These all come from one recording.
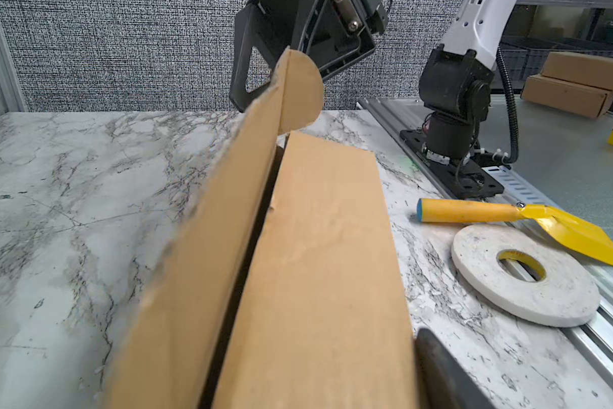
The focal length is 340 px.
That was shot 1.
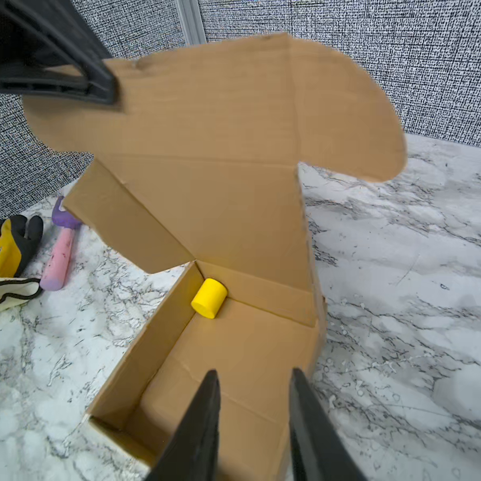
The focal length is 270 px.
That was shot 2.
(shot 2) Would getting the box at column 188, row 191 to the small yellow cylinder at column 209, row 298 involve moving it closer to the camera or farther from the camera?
Farther.
